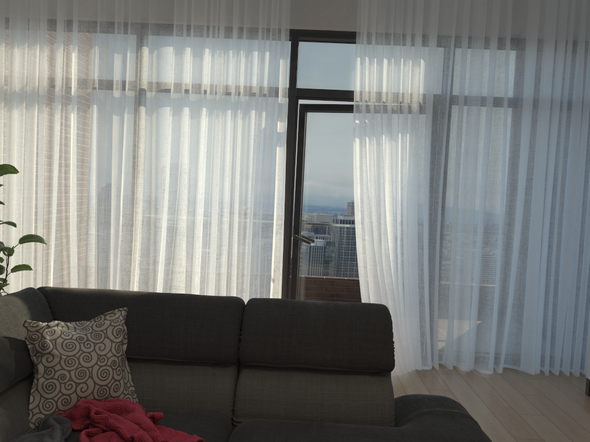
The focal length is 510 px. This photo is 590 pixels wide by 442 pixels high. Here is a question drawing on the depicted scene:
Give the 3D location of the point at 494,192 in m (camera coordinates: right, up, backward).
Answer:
(1.44, 0.21, -3.69)

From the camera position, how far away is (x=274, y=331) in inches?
84.3

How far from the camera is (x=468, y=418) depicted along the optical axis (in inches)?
79.6

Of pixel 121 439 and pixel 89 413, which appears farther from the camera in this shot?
pixel 89 413

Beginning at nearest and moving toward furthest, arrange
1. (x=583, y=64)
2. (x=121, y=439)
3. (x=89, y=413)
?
(x=121, y=439)
(x=89, y=413)
(x=583, y=64)

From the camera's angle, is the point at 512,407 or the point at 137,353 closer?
the point at 137,353

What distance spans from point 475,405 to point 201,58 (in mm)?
2970

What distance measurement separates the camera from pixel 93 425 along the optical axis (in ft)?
5.62

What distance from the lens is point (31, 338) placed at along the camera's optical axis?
187 cm

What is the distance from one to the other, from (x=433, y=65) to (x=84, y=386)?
3.00 m

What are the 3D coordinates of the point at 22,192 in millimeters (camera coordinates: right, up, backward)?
(-2011, 211, -3774)

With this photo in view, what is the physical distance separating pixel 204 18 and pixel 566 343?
11.6 ft

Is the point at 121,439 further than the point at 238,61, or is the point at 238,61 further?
the point at 238,61

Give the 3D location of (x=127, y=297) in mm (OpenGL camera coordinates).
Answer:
(-740, -340, -2258)

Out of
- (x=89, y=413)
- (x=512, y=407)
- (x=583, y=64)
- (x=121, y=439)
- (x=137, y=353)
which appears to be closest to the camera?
(x=121, y=439)

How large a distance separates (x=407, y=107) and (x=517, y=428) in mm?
2165

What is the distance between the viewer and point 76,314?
218 centimetres

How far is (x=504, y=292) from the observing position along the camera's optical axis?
3.75 metres

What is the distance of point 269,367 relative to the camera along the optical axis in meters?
2.14

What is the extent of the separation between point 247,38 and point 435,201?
1791 millimetres

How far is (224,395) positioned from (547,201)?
9.18 feet

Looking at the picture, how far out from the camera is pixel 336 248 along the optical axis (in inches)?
164

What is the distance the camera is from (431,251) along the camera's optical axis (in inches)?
147
